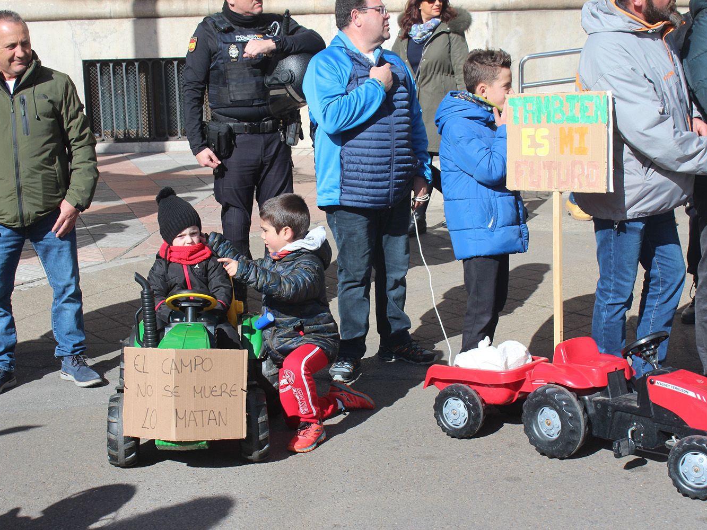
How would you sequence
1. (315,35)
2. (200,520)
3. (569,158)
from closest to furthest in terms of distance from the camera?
(200,520) → (569,158) → (315,35)

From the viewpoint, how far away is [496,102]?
4.85m

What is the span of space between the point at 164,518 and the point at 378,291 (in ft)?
7.78

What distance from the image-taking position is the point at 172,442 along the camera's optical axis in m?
3.91

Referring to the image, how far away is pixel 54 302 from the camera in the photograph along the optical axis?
5.37 meters

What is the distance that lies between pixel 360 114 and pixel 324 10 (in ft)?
29.3

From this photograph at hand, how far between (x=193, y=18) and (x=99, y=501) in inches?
434

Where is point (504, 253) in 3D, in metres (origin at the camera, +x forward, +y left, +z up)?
(4.84, -0.81, 0.06)

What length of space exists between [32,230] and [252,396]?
6.53 ft

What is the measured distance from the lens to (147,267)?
7603mm

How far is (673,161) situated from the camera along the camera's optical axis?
4.14 m

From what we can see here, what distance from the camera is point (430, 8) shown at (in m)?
8.11

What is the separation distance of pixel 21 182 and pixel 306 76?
170 centimetres

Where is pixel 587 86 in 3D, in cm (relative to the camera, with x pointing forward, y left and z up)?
(437, -113, 87)

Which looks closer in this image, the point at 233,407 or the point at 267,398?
the point at 233,407

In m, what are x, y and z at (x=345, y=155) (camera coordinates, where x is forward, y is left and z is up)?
(5.03, 0.04, 0.61)

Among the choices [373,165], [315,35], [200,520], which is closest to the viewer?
[200,520]

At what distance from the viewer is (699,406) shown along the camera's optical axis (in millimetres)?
3653

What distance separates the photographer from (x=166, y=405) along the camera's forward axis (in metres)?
3.79

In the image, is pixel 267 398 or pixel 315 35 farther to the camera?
pixel 315 35

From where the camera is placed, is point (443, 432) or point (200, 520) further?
point (443, 432)

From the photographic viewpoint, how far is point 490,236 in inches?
189

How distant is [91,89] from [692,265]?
35.1 feet
